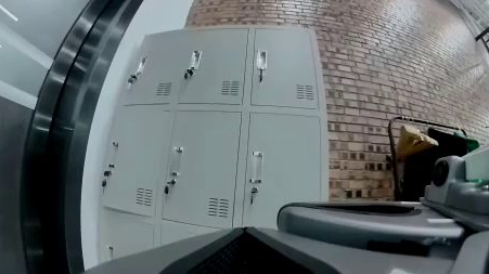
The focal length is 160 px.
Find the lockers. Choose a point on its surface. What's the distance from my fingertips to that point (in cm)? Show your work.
Where the fingertips would meet: pixel (251, 228), depth ≈ 11.0 cm
Lockers: pixel (206, 138), depth ≈ 58.4 cm
Ahead = object depth − fingertip depth = 58.4 − 11.0 = 47.4 cm
Right of the fingertips ≈ -13.1 cm
Down from the fingertips ≈ -10.8 cm
Distance = √(ahead² + right² + down²) = √(47.4² + (-13.1)² + (-10.8)²) = 50.3 cm
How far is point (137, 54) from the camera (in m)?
0.692
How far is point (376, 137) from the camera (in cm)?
94.2
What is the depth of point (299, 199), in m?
0.521
